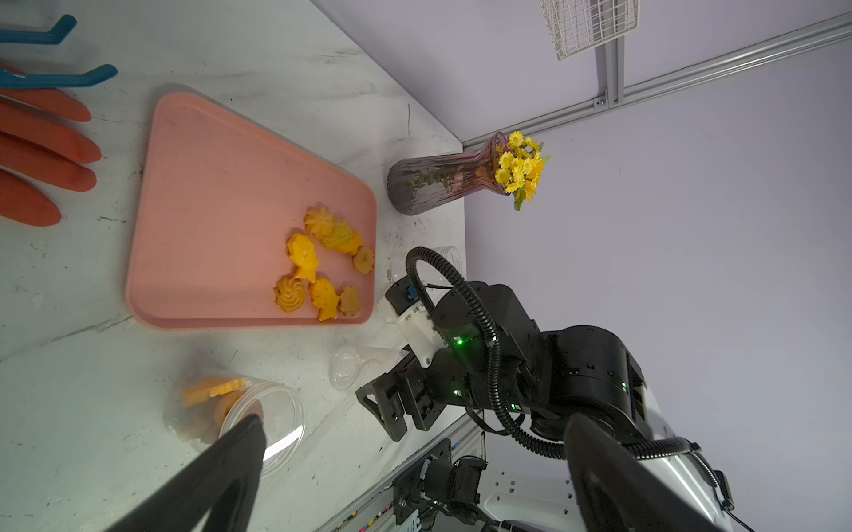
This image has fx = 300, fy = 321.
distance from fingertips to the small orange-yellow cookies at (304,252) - 336 millimetres
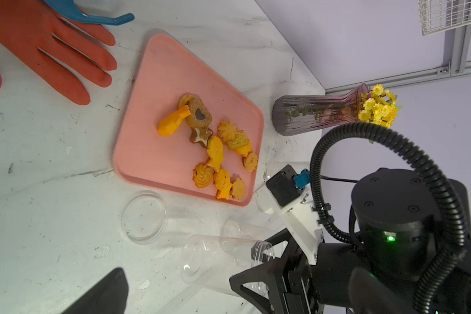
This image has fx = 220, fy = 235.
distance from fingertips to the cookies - 327 millimetres
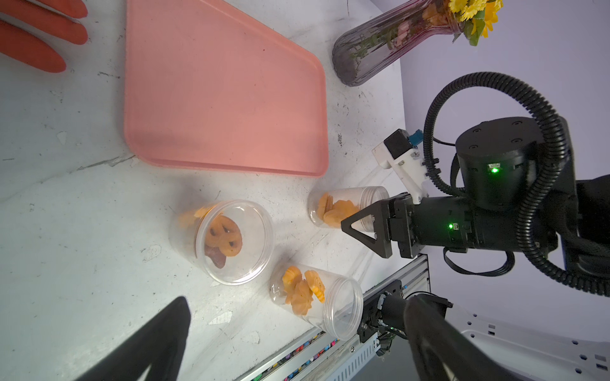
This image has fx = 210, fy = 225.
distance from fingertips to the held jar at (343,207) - 263 millimetres
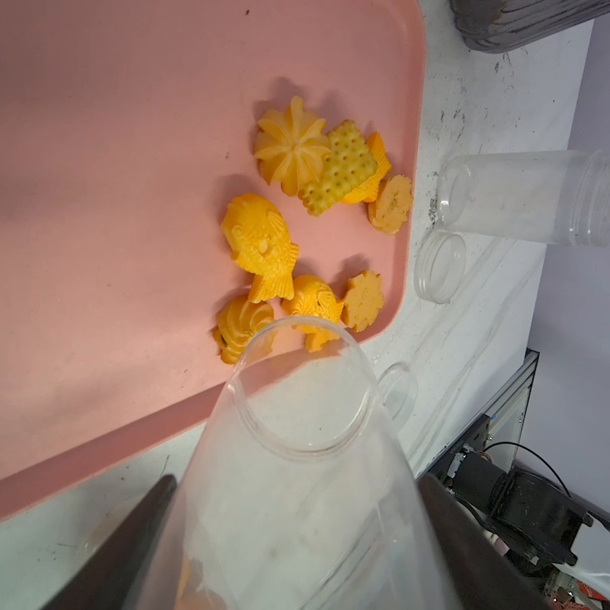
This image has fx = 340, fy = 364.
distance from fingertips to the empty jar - 268 millimetres
